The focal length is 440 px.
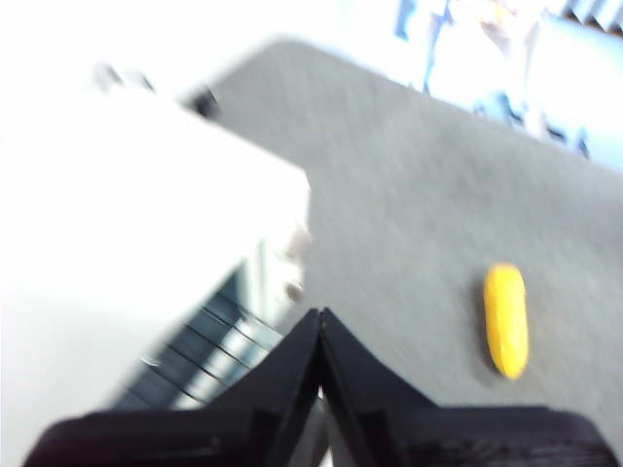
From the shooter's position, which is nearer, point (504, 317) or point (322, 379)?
point (322, 379)

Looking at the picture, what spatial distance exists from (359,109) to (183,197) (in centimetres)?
50.1

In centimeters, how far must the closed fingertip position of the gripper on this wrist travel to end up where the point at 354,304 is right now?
41.9

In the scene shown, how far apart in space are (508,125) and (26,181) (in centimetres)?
71.8

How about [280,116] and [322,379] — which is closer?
[322,379]

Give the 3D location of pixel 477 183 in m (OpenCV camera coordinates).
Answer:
(0.243, -0.078, 0.680)

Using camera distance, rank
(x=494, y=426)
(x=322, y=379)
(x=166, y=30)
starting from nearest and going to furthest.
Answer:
(x=494, y=426) < (x=322, y=379) < (x=166, y=30)

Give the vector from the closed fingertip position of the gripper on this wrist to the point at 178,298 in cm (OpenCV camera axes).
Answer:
(-9.2, 1.2, 16.6)

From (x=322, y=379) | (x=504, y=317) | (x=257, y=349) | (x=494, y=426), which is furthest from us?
(x=504, y=317)

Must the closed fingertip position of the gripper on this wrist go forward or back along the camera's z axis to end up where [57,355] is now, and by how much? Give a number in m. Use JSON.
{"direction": "forward", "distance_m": 0.138}

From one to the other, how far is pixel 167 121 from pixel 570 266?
53.3 centimetres

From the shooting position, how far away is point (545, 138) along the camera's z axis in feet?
2.485

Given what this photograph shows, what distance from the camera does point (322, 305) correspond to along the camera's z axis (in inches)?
20.95

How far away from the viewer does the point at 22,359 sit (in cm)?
25.8

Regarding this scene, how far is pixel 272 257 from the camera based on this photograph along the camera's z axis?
0.389 meters

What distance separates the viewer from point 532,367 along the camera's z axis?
0.504 metres

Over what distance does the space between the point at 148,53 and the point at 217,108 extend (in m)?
0.134

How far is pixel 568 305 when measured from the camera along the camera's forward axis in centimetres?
55.9

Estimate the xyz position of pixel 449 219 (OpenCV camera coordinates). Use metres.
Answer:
(0.186, -0.021, 0.632)

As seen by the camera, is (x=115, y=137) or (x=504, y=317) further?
(x=504, y=317)

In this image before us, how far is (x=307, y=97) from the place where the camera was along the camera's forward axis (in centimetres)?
77.6

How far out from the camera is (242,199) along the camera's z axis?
34.4 cm

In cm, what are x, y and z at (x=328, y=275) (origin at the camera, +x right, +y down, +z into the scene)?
(1.2, 5.3, 55.8)

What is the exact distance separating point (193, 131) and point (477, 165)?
18.99 inches

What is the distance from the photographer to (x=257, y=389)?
0.085 metres

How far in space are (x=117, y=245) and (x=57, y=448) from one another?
0.280 meters

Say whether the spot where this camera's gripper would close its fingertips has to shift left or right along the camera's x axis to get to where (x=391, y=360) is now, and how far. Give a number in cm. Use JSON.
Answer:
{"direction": "right", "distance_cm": 8.1}
